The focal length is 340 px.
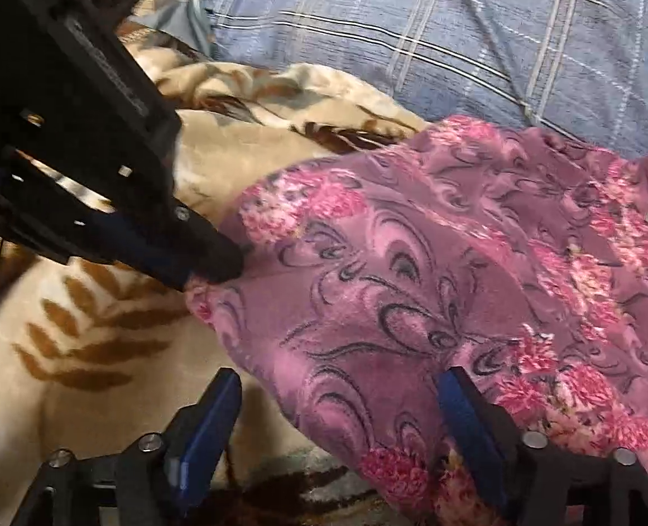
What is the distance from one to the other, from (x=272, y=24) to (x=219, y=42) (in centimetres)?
10.4

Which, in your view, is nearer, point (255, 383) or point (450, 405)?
point (450, 405)

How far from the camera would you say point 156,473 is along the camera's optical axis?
0.06 meters

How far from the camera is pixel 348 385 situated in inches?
3.74

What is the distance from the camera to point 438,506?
0.264 ft

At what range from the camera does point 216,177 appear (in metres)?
0.24

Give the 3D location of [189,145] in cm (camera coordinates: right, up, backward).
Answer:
(-10.8, 9.5, -25.0)

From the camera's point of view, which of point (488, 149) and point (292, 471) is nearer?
point (292, 471)

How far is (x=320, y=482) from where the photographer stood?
109 millimetres

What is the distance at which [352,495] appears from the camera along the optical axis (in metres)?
0.10

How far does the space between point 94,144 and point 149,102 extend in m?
0.02

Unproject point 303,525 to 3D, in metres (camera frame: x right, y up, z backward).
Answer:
(-0.008, -0.094, -0.097)

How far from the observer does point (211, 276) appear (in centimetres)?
12.9

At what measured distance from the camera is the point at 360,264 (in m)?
0.12

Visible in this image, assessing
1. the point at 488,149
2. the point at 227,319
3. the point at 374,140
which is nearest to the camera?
the point at 227,319

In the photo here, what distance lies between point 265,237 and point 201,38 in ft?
1.53

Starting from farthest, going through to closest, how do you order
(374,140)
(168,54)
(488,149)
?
(168,54) > (374,140) > (488,149)

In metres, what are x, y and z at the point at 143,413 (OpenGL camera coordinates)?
(-0.079, -0.063, -0.122)

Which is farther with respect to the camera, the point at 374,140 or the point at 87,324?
the point at 374,140

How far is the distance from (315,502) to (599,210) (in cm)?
22.9

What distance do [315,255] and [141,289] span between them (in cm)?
10.4

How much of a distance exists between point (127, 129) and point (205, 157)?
0.20 m

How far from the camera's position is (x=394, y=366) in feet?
0.33
